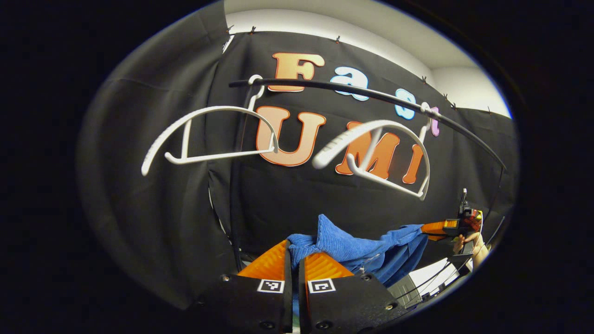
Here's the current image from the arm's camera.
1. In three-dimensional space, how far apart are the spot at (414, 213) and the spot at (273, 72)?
Approximately 149.1 centimeters.
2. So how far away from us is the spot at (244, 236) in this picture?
Approximately 91.4 centimeters.
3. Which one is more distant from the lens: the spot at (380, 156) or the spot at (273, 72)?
The spot at (380, 156).
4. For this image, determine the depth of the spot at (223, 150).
Approximately 66.7 centimeters.
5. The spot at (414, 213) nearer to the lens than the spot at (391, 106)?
No.
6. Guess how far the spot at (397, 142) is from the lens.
Approximately 70.8 centimeters.
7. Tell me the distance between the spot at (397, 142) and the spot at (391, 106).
Approximately 24.1 centimeters.
